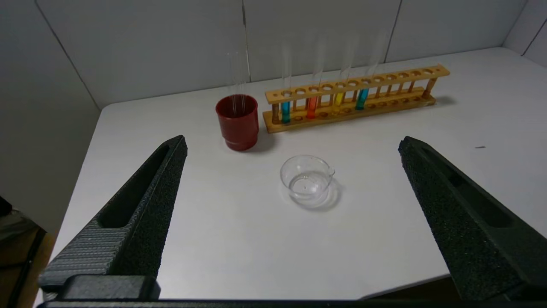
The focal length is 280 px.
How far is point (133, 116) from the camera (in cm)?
66.7
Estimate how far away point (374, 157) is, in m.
0.538
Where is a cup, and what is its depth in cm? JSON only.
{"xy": [236, 108], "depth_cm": 56.5}
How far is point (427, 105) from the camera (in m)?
0.647
